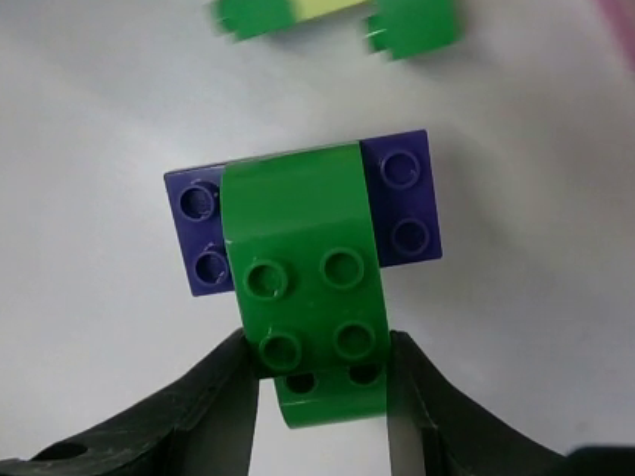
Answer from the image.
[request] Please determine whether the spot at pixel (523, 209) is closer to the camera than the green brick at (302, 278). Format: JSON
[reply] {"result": false}
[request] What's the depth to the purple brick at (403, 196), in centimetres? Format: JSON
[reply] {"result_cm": 13.9}
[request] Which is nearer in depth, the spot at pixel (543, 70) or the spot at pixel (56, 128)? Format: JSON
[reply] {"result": "spot at pixel (543, 70)"}
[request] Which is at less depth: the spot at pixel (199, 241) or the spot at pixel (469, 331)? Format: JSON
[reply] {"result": "spot at pixel (199, 241)"}
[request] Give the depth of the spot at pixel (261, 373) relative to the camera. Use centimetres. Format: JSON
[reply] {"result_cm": 13.1}
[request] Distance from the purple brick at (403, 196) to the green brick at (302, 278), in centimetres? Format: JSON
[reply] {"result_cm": 3.3}
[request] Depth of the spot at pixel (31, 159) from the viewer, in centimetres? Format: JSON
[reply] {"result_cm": 22.0}
